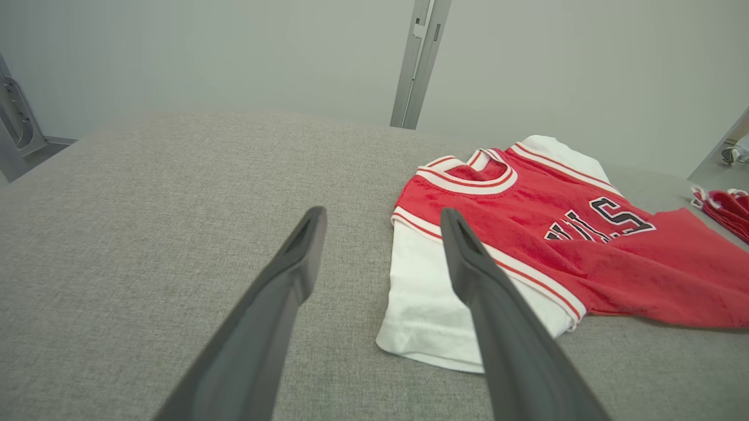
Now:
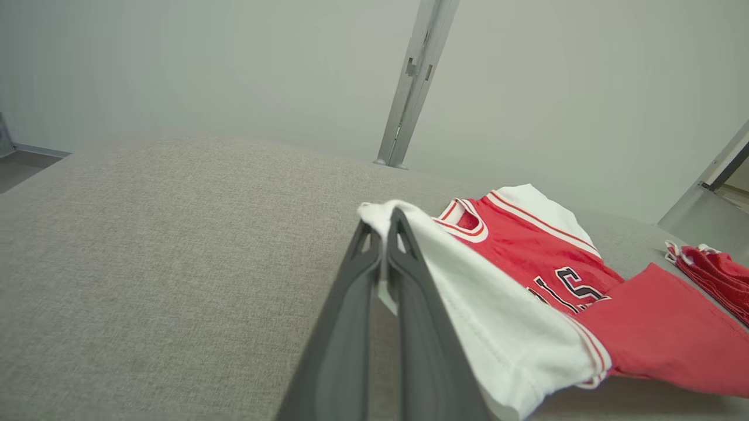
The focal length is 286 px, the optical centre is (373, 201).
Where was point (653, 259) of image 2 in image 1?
[679, 204]
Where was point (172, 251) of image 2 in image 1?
[195, 200]
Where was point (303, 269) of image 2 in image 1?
hidden
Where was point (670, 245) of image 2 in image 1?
[697, 191]
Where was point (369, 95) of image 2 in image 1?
[377, 61]
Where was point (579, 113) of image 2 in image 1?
[598, 65]
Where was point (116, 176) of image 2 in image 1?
[138, 142]
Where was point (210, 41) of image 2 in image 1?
[216, 18]
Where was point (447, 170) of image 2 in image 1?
[461, 134]
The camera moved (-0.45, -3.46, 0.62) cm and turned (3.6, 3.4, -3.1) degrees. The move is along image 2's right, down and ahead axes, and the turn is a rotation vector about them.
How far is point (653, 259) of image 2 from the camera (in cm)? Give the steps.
In image 1: (679, 204)
Lens distortion: too large to triangulate
Depth by eye ~ 42.4 cm
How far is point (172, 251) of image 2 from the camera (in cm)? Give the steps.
In image 1: (195, 200)
Lens distortion: small
Without the rotation = (195, 200) rotated by (-3.6, -3.4, 3.1) degrees = (170, 208)
Shift in y = 208 - 251 = -43 px
Pixels from centre = 208 - 201 = 7 px
Depth = (focal length * move down - pixels from centre * move ahead) / shift = (286 * (-3.46) - 7 * 0.62) / (-43) = (-989.56 - 4.34) / (-43) = -993.9 / (-43) = 23.1 cm
